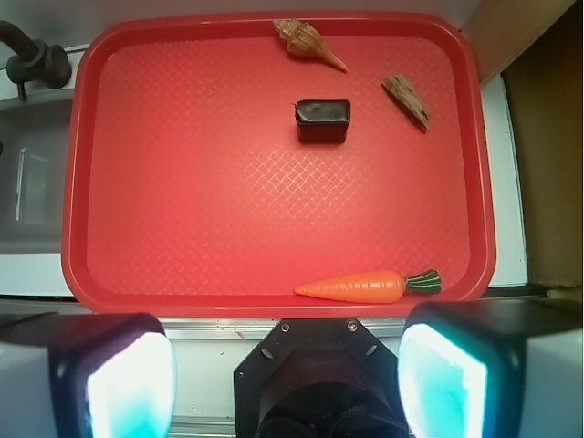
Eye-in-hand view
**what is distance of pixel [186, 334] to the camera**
Maybe 30.5 centimeters.

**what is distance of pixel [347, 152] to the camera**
Maybe 31.3 centimeters.

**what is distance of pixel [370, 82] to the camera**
Maybe 32.0 centimeters.

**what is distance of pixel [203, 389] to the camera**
Maybe 30.0 centimeters.

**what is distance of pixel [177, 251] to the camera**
Maybe 30.6 centimeters.

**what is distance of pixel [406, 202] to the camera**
Maybe 30.8 centimeters.

